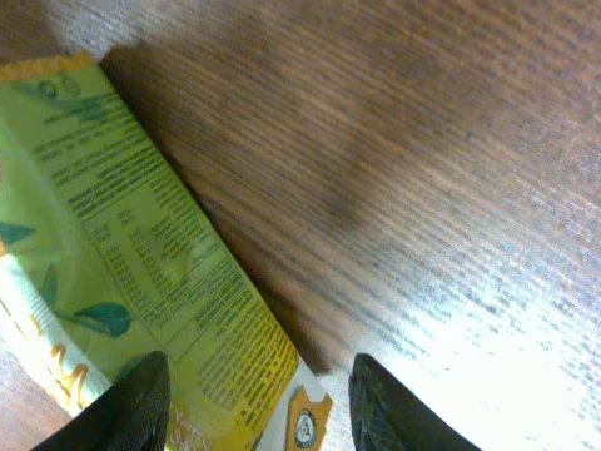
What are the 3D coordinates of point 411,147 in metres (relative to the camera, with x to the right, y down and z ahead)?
(0.027, -0.019, 0.104)

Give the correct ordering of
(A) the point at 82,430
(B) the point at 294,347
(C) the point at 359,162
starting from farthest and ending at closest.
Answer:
(B) the point at 294,347 > (C) the point at 359,162 > (A) the point at 82,430

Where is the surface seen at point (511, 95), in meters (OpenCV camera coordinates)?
(0.046, -0.029, 0.094)

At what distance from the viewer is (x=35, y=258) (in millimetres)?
83

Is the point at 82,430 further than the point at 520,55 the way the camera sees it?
No

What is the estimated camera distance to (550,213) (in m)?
0.103

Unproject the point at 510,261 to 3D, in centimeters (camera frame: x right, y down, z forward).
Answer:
(5.4, 0.9, 11.0)

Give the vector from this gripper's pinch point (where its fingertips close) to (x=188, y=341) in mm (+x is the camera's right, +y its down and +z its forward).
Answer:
(-19, -4, 9)

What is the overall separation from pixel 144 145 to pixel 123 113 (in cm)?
1.1

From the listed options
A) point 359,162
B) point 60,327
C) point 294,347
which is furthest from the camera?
point 294,347

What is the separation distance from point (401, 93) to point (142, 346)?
86 millimetres

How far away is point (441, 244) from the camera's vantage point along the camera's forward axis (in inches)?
4.45

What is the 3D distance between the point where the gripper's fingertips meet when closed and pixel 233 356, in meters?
0.019

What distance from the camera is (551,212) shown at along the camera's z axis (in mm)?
103

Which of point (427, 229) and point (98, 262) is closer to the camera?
point (98, 262)

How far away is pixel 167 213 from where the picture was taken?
0.110 metres

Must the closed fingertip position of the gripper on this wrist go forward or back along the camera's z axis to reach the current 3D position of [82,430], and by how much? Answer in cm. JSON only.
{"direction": "back", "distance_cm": 3.8}

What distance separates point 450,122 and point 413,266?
40 millimetres

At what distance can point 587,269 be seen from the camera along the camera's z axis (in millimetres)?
107

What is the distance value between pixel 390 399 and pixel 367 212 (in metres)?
0.054

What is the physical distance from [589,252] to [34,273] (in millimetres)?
129

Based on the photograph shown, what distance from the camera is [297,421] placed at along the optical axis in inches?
4.80

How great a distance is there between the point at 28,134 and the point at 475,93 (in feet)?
0.331

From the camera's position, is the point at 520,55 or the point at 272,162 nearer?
the point at 520,55

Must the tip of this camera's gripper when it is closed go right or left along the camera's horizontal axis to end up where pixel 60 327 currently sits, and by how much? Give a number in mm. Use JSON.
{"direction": "left", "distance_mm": 42}

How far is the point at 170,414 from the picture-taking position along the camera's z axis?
0.093 metres

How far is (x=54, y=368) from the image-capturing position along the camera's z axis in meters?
0.084
